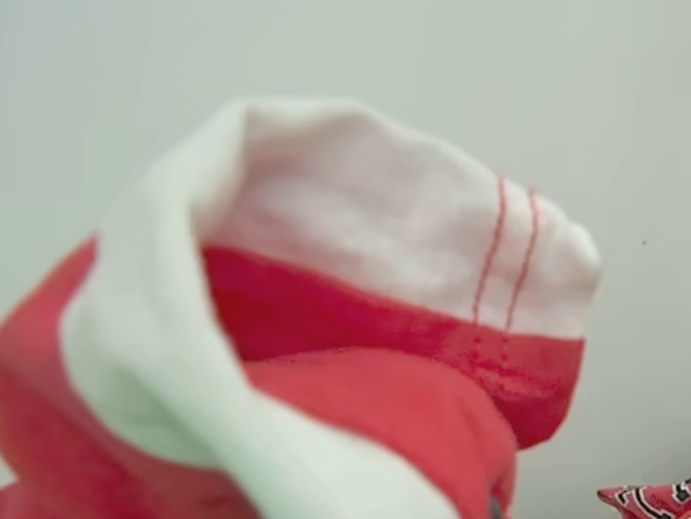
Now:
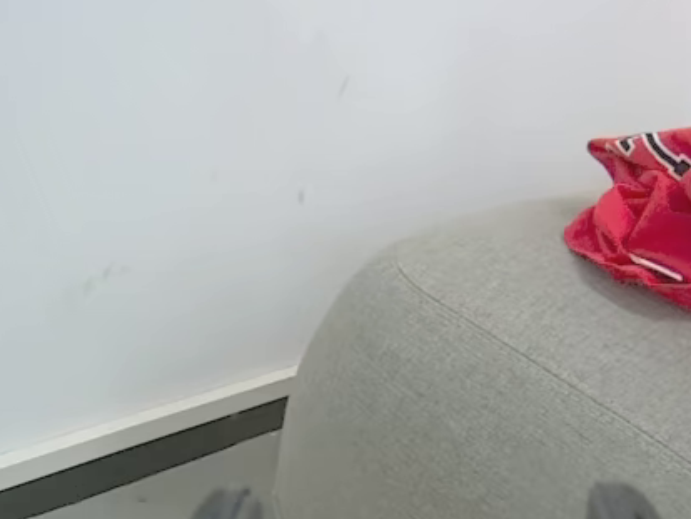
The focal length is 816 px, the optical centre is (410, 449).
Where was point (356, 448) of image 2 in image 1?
out of view
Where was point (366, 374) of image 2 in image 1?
out of view
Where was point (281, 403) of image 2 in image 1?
out of view
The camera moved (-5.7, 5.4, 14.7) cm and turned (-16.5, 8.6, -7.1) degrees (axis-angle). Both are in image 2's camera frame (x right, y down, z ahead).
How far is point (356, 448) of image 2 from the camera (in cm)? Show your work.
Same point in image 1: out of view, so can't triangulate
Estimated depth ≈ 48.7 cm
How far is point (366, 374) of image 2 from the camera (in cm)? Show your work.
Same point in image 1: out of view, so can't triangulate
Estimated depth ≈ 47.5 cm
